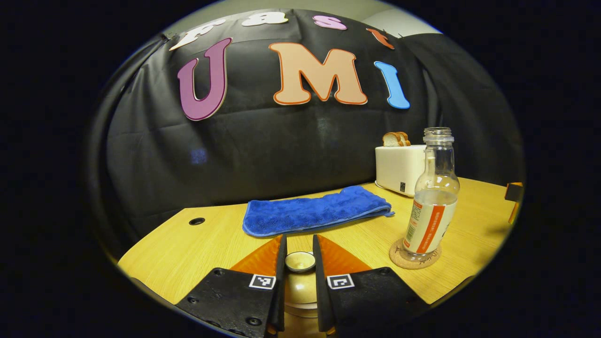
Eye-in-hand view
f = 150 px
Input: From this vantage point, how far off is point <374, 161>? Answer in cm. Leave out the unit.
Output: 51.6
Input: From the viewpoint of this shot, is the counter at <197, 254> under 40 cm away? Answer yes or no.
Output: Yes.
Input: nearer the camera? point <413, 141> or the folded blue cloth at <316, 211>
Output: folded blue cloth at <316, 211>
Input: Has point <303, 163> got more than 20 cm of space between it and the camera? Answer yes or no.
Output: Yes.
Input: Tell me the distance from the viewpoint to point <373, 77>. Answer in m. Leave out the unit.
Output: 0.440
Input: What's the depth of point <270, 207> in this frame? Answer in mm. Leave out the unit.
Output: 349
